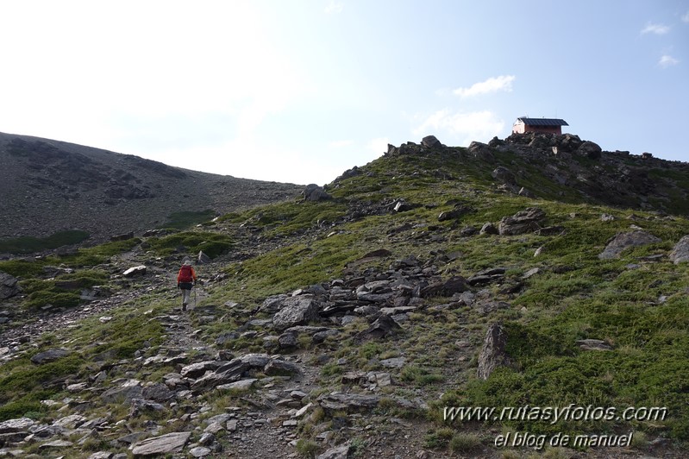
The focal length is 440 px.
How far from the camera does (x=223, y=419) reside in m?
12.0

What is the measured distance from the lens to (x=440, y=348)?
15.1 m

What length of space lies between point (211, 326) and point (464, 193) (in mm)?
39590

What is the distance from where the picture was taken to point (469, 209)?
40.5m

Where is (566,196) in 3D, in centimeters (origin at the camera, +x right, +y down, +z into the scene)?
(3900, -582, 7762)

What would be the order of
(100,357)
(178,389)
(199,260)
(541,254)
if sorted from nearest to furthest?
(178,389) < (100,357) < (541,254) < (199,260)

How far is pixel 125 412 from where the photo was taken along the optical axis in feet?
44.0

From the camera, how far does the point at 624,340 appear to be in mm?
12930

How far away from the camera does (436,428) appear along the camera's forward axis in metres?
10.4

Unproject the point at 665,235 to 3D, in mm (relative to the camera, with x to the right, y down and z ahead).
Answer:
(16402, 287, 22641)

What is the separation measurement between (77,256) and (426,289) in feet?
154

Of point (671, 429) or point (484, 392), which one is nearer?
point (671, 429)

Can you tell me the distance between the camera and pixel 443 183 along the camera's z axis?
6706 centimetres

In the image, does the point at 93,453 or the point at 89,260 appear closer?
the point at 93,453

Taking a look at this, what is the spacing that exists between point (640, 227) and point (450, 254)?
10.6m

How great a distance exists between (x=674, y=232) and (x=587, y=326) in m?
12.8

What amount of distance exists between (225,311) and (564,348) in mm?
18125

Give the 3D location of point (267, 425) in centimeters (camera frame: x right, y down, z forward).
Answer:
(-203, 520, 1173)

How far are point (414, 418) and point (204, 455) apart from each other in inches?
200

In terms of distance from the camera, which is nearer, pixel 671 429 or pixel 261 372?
pixel 671 429

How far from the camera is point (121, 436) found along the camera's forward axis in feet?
39.3

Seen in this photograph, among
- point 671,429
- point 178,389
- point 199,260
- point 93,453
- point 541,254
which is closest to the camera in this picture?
point 671,429

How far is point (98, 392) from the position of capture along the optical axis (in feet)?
52.5
